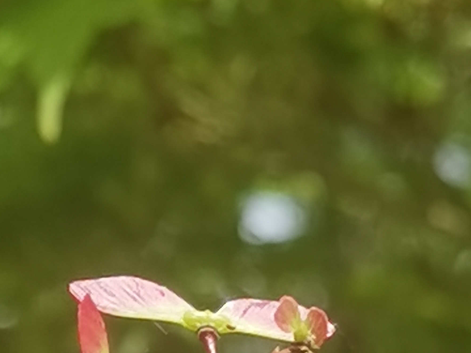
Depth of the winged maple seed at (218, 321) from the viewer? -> 246 mm
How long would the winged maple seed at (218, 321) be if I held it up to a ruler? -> 33 mm
